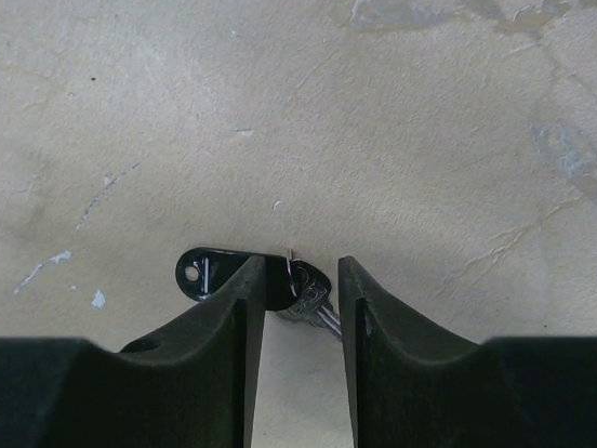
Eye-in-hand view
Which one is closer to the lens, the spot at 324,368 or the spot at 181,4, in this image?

The spot at 181,4

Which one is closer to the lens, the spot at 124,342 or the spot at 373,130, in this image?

The spot at 373,130

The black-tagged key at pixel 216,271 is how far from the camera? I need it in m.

About 0.161 metres

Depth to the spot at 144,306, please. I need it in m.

About 0.169 metres

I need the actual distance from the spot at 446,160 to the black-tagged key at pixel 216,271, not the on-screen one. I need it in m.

About 0.093 metres

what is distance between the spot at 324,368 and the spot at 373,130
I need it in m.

About 0.095 metres

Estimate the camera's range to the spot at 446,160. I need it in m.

About 0.150 metres

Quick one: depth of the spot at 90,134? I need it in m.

About 0.155 metres

